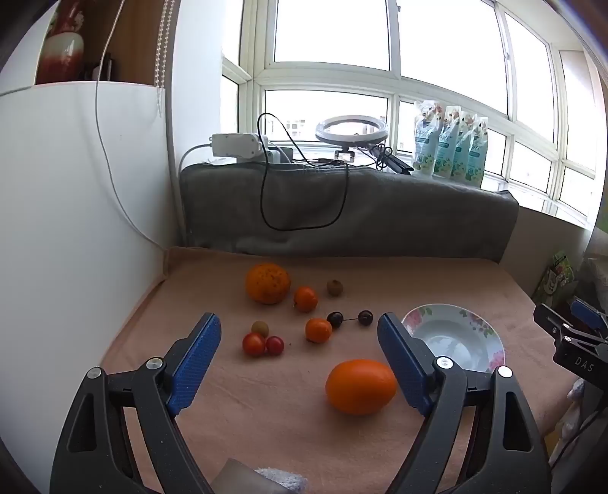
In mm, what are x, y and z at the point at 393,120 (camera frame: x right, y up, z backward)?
(485, 682, -1002)

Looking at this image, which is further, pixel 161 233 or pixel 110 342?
pixel 161 233

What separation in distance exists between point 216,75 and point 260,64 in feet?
1.709

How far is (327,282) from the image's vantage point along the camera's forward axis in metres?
0.435

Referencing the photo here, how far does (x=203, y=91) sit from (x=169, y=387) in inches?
25.79

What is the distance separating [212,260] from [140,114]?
33.0 cm

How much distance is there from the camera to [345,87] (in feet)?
3.075

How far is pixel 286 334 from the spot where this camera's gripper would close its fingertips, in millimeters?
215

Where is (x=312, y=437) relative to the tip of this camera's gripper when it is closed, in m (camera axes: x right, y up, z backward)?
(0.013, -0.159, -0.058)

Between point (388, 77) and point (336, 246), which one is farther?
point (388, 77)

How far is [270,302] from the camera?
37.3cm

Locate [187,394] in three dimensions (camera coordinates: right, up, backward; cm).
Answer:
(-4.3, -5.5, -7.0)

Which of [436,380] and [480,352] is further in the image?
[480,352]

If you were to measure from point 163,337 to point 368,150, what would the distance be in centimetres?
64.2

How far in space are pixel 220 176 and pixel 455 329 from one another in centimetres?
50.7

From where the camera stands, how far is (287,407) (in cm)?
22.3

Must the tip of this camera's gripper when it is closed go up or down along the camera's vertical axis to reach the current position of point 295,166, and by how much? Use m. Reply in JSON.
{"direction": "up", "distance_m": 0.189}

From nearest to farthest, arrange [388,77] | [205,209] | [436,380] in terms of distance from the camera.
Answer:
1. [436,380]
2. [205,209]
3. [388,77]

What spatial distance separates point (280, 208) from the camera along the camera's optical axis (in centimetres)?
43.5

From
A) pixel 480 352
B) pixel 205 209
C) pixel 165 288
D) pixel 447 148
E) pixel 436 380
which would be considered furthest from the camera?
pixel 447 148

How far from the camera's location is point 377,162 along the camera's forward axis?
491 millimetres

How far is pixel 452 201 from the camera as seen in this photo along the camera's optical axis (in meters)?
0.418

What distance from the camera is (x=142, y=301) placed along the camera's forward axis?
0.345 meters

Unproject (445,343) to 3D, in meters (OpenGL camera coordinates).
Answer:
(0.224, -0.139, -0.288)

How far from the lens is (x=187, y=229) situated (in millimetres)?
474

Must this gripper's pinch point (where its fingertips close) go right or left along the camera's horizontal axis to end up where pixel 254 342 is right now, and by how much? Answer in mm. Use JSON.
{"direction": "left", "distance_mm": 59}

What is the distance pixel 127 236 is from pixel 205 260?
0.595ft
